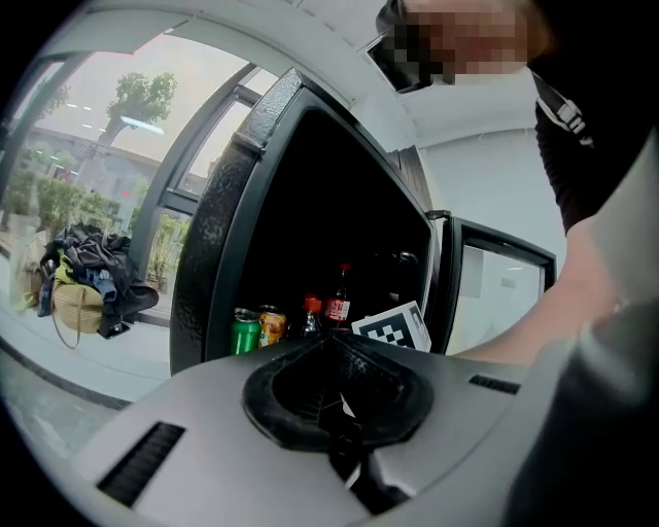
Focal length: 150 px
Work out which of the spot at (187, 262) and the spot at (410, 332) is closer to the camera. the spot at (187, 262)
Please estimate how far the spot at (410, 332) lies from the spot at (418, 198). about 22.6 cm
Depth-wise, how much farther is the spot at (455, 320) than the spot at (209, 346)? about 18.8 cm
Quick check: how far is the spot at (346, 326) from the spot at (455, 320)? about 23.8 cm
How much distance separates the camera from the spot at (197, 243)? about 6.6 cm
How do the spot at (418, 198) and the spot at (346, 326) compare, which is closer to the camera? the spot at (418, 198)
Judging from the image, how far is the spot at (187, 262) from the spot at (197, 243)? about 1.1 cm
